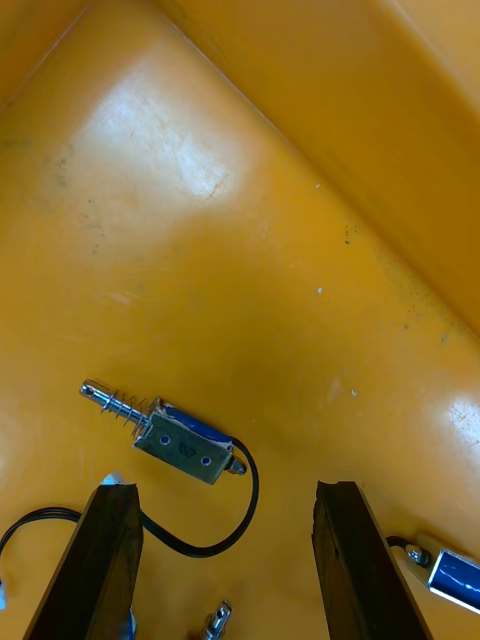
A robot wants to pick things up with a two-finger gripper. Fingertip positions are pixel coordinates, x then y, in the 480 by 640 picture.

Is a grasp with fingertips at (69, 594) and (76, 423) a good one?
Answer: No

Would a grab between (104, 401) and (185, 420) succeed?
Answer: No

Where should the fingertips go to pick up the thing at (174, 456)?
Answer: [[130, 462], [180, 373]]

